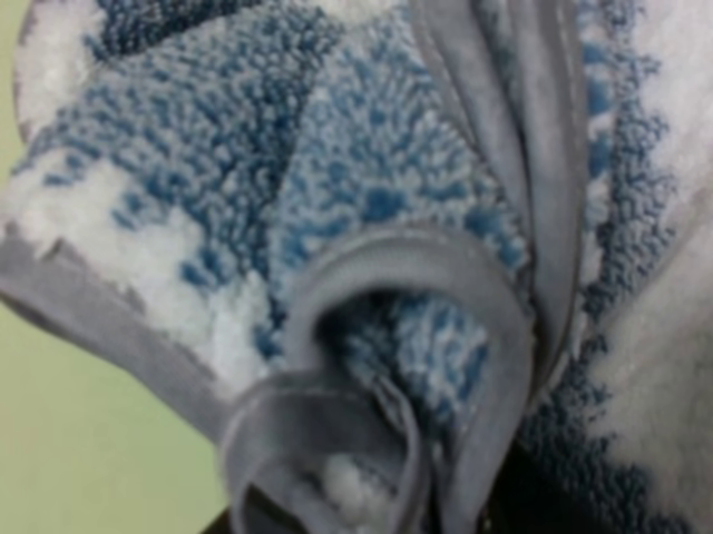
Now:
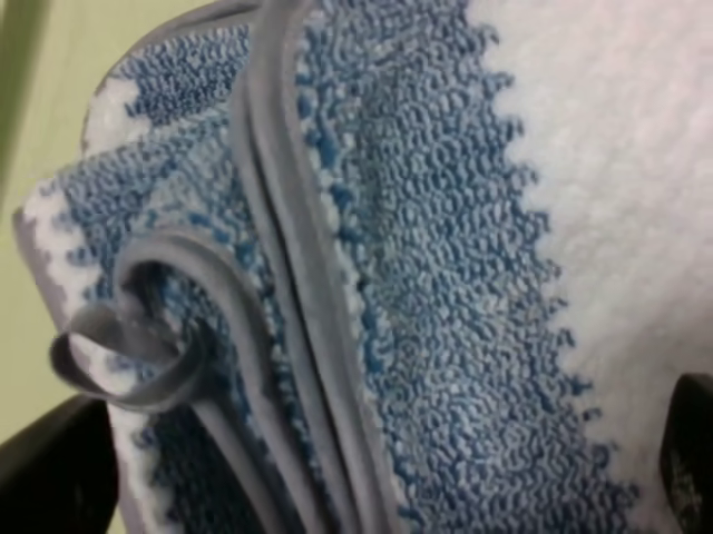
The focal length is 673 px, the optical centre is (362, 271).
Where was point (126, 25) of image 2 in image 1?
out of view
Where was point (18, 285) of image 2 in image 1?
out of view
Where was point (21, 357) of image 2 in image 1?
out of view
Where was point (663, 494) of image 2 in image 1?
on the gripper
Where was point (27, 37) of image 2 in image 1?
out of view
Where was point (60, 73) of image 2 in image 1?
out of view
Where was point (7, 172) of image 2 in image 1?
out of view
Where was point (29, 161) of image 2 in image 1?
out of view
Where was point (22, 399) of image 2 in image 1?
out of view
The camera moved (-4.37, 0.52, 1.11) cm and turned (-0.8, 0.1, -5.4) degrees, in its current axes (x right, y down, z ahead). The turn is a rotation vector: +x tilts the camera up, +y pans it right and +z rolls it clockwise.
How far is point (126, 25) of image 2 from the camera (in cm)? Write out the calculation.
Same point in image 1: out of view, so can't triangulate
Estimated depth ~ 18.3 cm
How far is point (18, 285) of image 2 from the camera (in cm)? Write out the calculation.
Same point in image 1: out of view, so can't triangulate
Estimated depth ~ 18.9 cm
